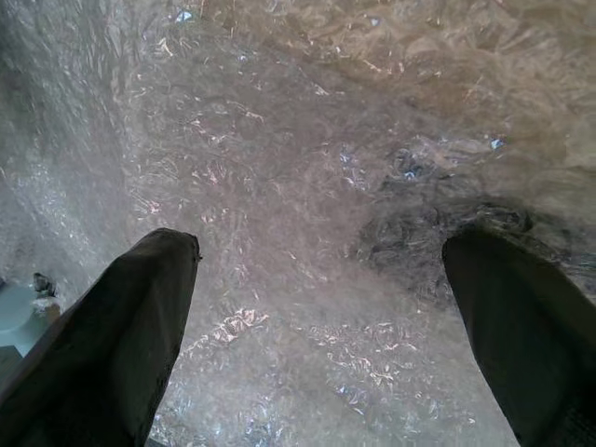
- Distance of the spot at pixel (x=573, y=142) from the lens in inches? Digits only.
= 2.8
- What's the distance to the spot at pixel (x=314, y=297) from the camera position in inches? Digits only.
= 4.9
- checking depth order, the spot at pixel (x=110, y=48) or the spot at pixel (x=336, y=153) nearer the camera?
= spot at pixel (x=336, y=153)
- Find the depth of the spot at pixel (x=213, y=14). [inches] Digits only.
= 3.6
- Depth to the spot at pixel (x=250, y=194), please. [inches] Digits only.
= 4.5
